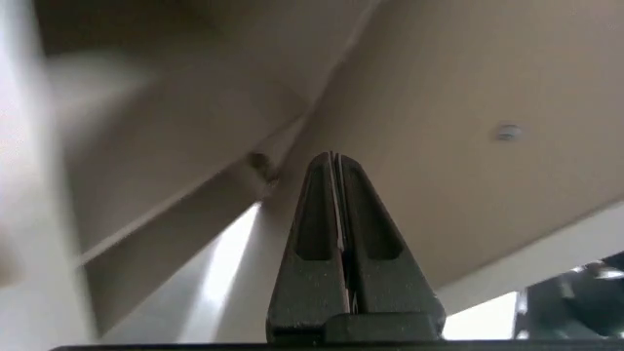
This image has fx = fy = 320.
Out of the spot at (120,40) and the spot at (264,60), the one further from the camera is the spot at (264,60).
Between the spot at (342,28) and the spot at (168,260), the one more in the foreground is the spot at (342,28).
Of the spot at (136,205) and the spot at (239,246), the one sitting further away is the spot at (239,246).
The spot at (239,246) lies at a distance from the spot at (342,28) of about 52.9 cm.
